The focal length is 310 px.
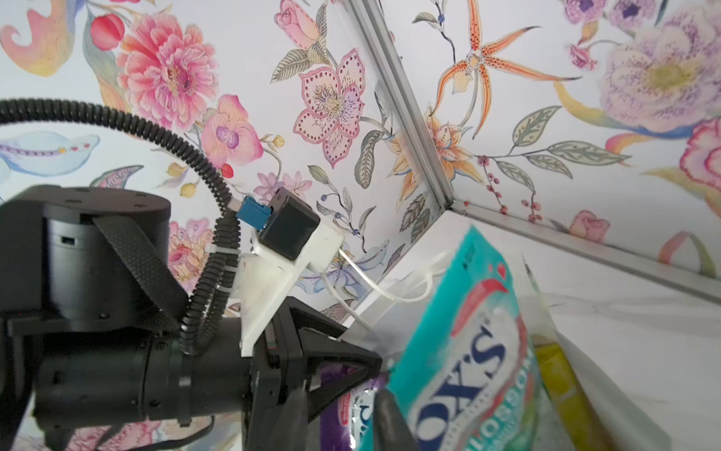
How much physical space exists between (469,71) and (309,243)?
40.3 cm

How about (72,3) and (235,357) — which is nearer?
(235,357)

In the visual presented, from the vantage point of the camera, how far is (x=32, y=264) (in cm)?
12.8

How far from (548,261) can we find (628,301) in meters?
0.10

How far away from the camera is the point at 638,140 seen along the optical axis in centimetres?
37.3

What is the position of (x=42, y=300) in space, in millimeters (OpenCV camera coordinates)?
(-151, 34, 133)

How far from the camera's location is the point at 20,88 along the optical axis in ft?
1.05

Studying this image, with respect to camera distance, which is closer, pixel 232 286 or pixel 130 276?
pixel 130 276

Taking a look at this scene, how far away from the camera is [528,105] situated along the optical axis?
439 mm

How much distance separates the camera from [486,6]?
0.39 m

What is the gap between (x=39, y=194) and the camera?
0.441ft

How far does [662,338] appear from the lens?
0.38 metres

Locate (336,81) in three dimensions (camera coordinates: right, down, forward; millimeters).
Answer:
(-44, -230, 526)

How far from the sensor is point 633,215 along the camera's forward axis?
43.5 centimetres

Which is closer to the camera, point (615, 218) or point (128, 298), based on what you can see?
point (128, 298)

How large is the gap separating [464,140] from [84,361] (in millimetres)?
572

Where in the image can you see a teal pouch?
(470,374)

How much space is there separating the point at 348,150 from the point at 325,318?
38.9cm
